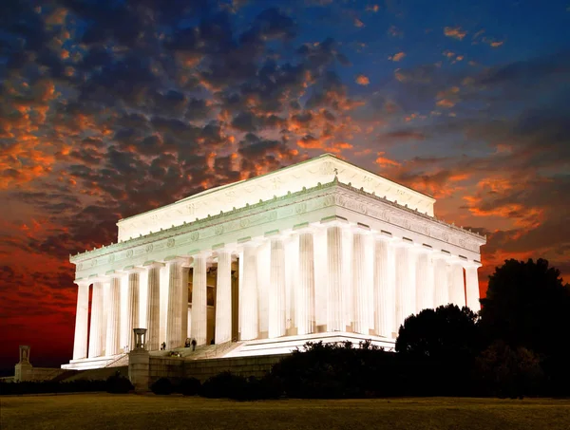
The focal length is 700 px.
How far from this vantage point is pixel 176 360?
4944 cm

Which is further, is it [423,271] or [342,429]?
[423,271]

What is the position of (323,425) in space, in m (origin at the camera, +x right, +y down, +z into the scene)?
(1.17, 6.43, 21.33)

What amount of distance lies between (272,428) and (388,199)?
1769 inches

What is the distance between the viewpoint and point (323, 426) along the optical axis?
2123 cm

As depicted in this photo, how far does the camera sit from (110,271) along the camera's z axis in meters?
74.7

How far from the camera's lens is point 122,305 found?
74.4m

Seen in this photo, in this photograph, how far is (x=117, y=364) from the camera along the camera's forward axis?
63.4 meters

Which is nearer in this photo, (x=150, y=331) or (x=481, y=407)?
(x=481, y=407)

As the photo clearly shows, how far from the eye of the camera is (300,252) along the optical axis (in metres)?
56.1

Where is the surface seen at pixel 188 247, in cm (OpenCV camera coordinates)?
(-915, 306, 6638)

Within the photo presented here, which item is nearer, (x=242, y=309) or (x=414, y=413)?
(x=414, y=413)

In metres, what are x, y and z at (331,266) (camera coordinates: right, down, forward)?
(3.54, 3.95, 53.84)

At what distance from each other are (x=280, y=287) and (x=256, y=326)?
4.43m

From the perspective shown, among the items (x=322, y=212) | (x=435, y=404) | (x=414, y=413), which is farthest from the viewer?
(x=322, y=212)

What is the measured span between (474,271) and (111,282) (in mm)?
38126

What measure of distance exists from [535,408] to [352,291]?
95.5ft

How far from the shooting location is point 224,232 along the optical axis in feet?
207

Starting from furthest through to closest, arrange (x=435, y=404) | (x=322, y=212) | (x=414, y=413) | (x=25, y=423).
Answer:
(x=322, y=212)
(x=435, y=404)
(x=414, y=413)
(x=25, y=423)

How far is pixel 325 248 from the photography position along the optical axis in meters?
57.6

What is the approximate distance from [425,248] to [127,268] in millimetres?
30404

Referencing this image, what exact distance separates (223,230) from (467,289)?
25.9m

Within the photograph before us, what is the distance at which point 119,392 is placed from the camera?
39.1m
